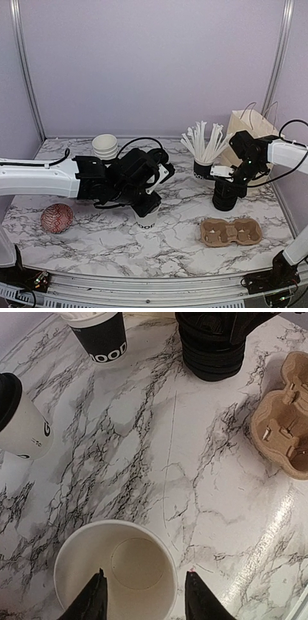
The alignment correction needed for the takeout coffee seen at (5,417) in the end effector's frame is 14.3 cm to the left and 5.9 cm up.
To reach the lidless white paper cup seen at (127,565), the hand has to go left.
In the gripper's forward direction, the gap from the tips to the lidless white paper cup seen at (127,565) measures 10.4 cm.
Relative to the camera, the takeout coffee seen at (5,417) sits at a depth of 18.6 cm.
